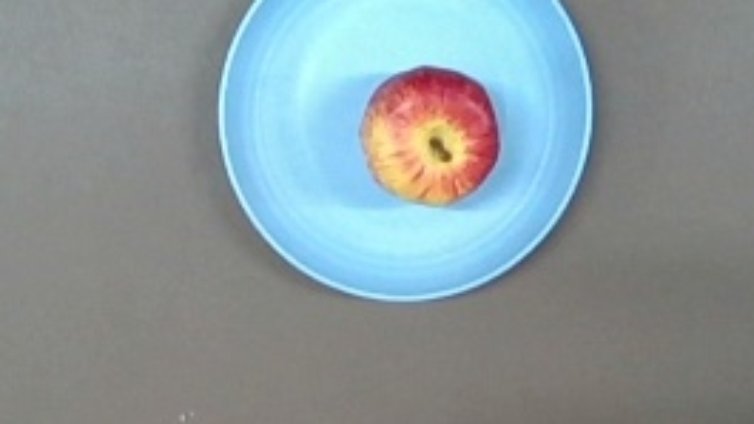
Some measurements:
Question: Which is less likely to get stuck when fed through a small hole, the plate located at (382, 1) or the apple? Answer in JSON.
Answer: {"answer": "the apple"}

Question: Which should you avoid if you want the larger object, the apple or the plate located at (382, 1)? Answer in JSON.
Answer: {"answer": "the apple"}

